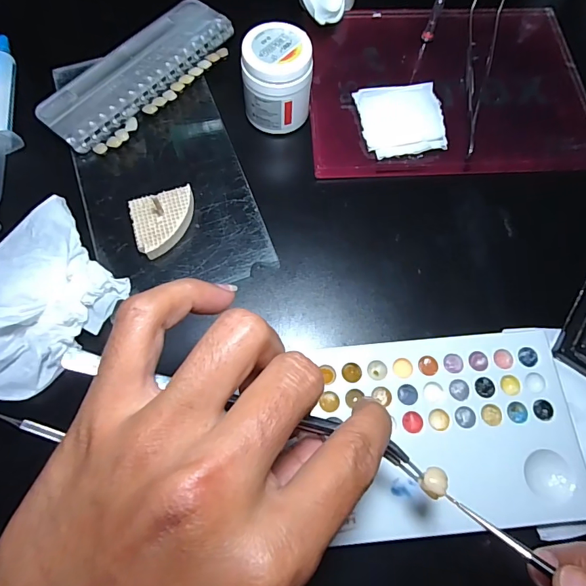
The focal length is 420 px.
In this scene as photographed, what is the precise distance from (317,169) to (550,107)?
0.174 m

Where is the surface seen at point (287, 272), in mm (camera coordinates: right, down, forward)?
(-4, -13, 254)

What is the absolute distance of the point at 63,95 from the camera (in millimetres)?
275

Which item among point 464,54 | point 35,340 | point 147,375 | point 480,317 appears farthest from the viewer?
point 464,54

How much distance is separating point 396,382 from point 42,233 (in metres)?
0.207

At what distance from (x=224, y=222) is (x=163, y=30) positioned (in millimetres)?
161

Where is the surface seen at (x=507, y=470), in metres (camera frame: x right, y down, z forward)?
(0.106, 0.087, 0.212)

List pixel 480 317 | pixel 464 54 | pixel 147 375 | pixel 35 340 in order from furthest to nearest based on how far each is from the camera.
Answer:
pixel 464 54
pixel 480 317
pixel 35 340
pixel 147 375

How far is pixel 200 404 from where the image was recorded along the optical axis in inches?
4.84

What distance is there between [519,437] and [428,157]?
17.6 centimetres

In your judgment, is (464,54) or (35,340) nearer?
(35,340)

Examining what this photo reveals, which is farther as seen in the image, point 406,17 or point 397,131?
point 406,17

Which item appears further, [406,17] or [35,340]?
[406,17]

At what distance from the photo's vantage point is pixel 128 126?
26.8cm

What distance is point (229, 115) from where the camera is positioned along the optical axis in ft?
0.945

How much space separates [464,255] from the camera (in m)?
0.261

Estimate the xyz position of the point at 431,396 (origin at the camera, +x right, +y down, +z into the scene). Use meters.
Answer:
(0.073, 0.054, 0.223)

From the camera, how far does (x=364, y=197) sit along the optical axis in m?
0.276

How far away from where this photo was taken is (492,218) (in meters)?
0.270

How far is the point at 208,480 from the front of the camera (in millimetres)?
108

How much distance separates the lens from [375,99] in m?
0.274

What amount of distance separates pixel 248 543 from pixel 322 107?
26.8cm

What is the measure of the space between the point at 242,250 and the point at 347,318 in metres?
0.075
